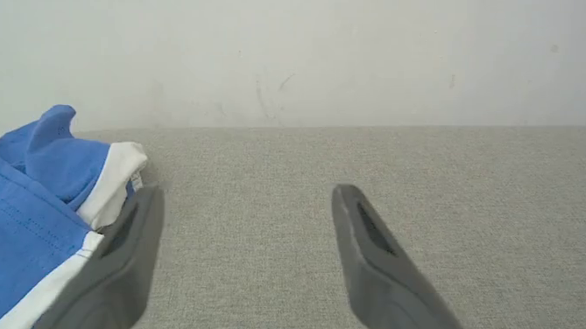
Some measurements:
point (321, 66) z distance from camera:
57.9 cm
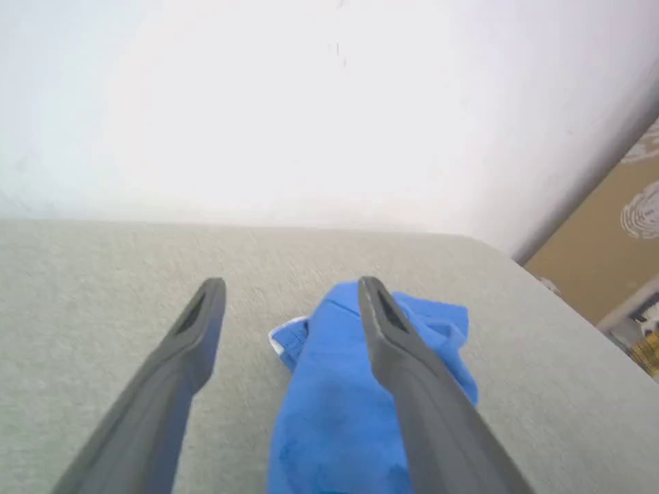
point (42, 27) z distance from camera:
29.2 cm
